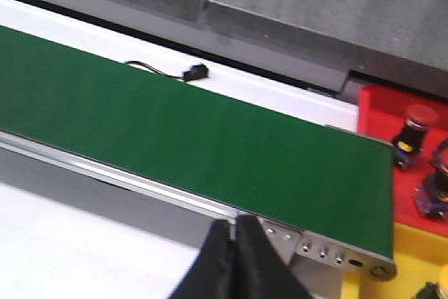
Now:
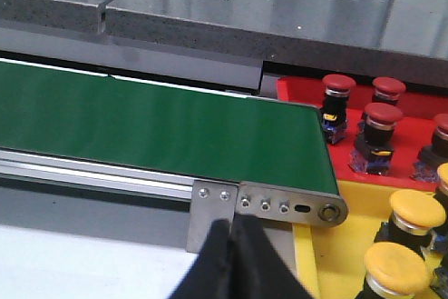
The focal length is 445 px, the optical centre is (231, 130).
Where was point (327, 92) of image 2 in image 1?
[408, 122]
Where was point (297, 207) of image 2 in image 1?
[350, 261]
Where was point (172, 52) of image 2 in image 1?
[264, 47]
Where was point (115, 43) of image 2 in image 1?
[212, 31]
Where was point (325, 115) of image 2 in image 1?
[400, 144]
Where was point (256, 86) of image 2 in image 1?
[338, 89]
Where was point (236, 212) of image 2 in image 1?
[295, 252]
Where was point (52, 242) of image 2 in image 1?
[143, 239]
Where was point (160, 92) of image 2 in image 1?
[247, 110]
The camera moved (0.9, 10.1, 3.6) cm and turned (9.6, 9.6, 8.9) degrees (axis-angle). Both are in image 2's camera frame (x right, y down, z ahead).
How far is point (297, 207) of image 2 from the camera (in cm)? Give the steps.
Same point in image 1: (350, 261)
Lens distortion: small
Without the rotation = (350, 261) rotated by (-9.6, -9.6, -8.9) degrees = (303, 325)
Parallax in y = 325 - 207 = 118 px
Pixels from centre = 325 - 130 = 195 px
Depth = (focal length * move down - pixels from centre * move ahead) / parallax = (445 * 10.1 - 195 * 3.6) / 118 = (4494.5 - 702) / 118 = 3792.5 / 118 = 32.1 cm
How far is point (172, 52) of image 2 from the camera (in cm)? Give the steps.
Same point in image 1: (264, 47)
Lens distortion: small
Without the rotation = (264, 47) rotated by (-9.6, -9.6, -8.9) degrees = (182, 124)
Parallax in y = 124 - 52 = 72 px
Pixels from centre = 124 - 130 = -6 px
Depth = (focal length * move down - pixels from centre * move ahead) / parallax = (445 * 10.1 - (-6) * 3.6) / 72 = (4494.5 - (-21.6)) / 72 = 4516.1 / 72 = 62.7 cm
